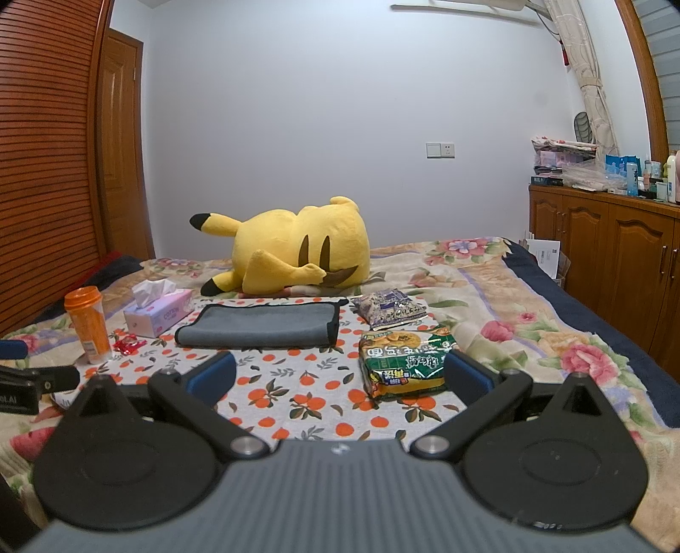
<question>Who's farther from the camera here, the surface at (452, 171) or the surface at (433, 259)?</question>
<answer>surface at (452, 171)</answer>
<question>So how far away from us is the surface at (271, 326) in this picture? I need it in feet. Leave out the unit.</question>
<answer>1.9</answer>
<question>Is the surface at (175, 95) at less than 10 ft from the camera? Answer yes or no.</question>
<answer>yes</answer>
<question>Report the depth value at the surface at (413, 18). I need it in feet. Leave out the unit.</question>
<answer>4.7</answer>
